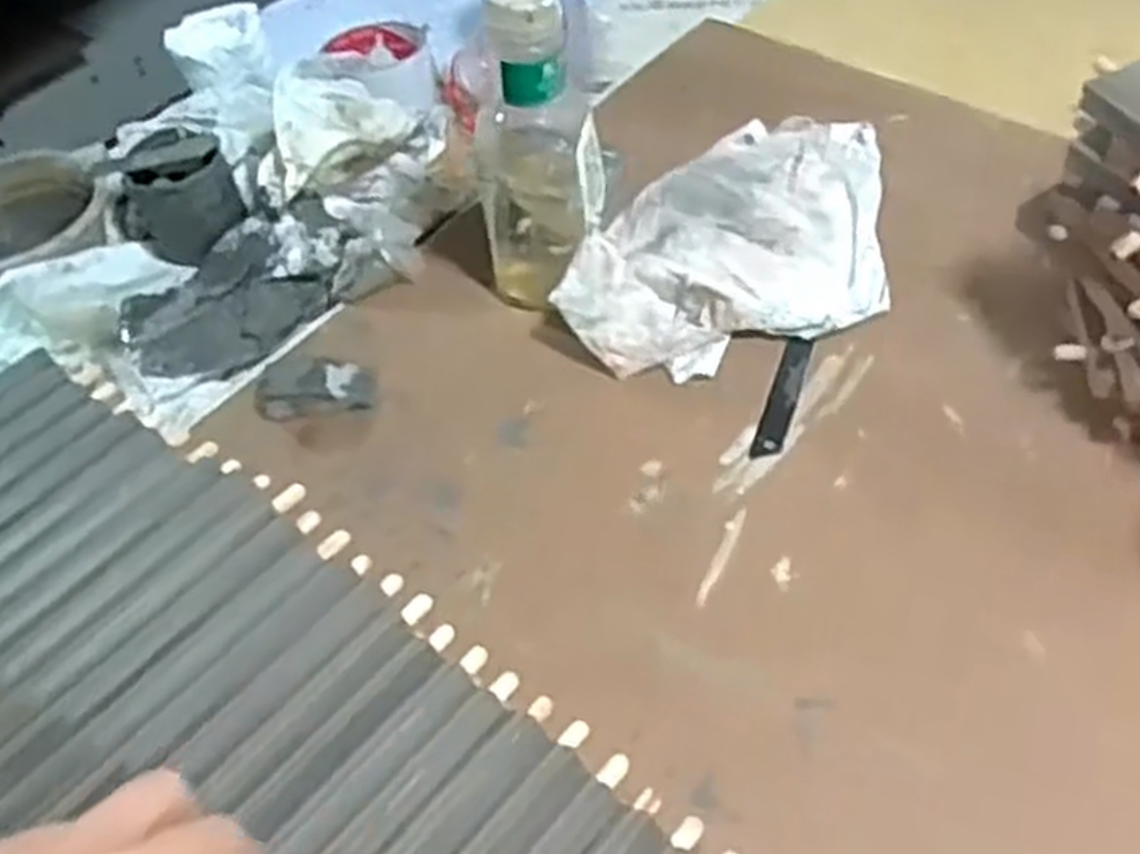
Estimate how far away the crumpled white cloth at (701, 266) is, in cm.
75.9
